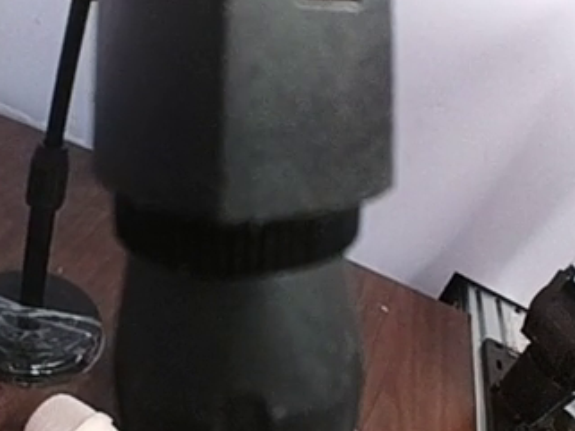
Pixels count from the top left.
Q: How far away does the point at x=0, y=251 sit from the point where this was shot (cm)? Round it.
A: 47 centimetres.
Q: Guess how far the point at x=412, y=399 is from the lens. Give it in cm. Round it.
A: The point at x=412, y=399 sits about 50 centimetres away.
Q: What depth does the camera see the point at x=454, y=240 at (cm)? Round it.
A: It's about 71 centimetres away.
